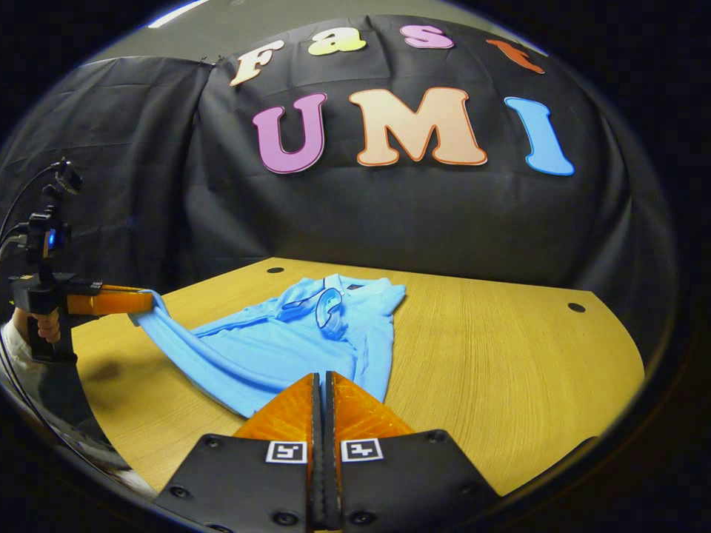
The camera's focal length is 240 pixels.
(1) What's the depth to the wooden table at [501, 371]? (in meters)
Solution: Close to 0.254 m.
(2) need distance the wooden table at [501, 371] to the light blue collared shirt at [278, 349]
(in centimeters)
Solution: Roughly 32.2 cm.
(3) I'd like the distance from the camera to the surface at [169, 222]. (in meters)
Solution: Maybe 0.746 m.
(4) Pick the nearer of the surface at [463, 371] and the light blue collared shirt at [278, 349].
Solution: The surface at [463, 371] is nearer the lens.
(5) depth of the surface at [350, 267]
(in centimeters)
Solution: Around 73.1 cm.
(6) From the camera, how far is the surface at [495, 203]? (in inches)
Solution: 21.2 in or so.
